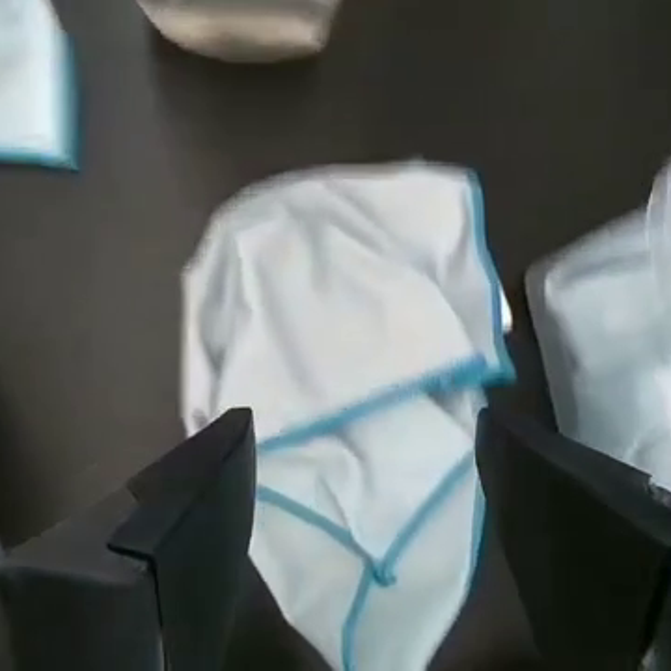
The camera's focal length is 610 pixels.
remaining gripper advance to the towel seen at 349,308 - 19 cm
